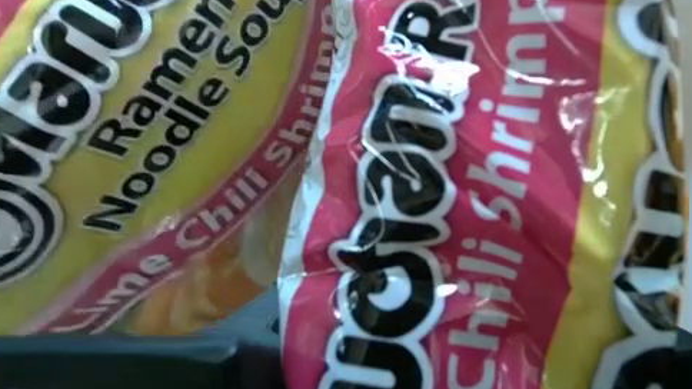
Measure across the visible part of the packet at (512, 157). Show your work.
True size ≈ 5.1 cm
Opposite edges: (310, 157), (679, 157)
Size in pixels = 679 - 310 = 369 px
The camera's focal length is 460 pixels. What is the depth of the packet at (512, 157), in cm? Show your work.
Distance = focal length * true size / size in pixels = 460 * 5.1 / 369 = 6.4 cm
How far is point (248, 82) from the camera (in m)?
0.097
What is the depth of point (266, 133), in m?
0.104
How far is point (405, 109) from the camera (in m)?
0.065
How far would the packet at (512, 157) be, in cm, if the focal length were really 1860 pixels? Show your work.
Distance = focal length * true size / size in pixels = 1860 * 5.1 / 369 = 25.7 cm
